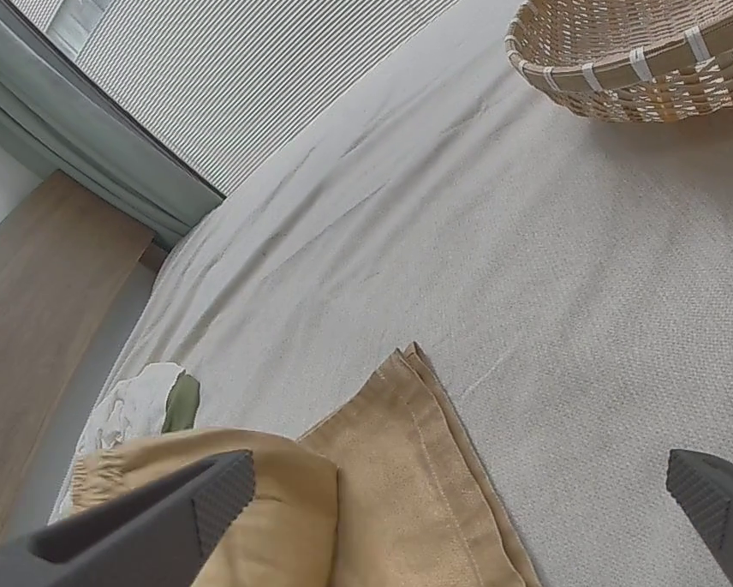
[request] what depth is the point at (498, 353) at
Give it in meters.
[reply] 0.250 m
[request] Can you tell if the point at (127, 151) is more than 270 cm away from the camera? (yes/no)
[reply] no
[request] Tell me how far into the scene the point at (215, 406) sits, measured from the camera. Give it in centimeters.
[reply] 52.4 cm
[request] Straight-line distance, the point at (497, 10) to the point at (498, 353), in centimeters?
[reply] 61.3 cm
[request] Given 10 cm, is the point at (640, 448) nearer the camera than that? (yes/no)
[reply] no
